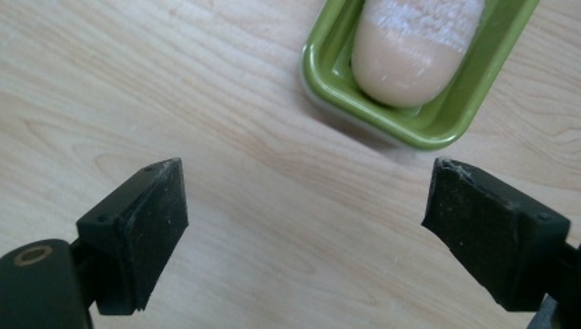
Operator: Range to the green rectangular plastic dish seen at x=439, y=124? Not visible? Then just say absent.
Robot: About 159 mm
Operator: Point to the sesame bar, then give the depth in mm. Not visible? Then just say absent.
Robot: absent
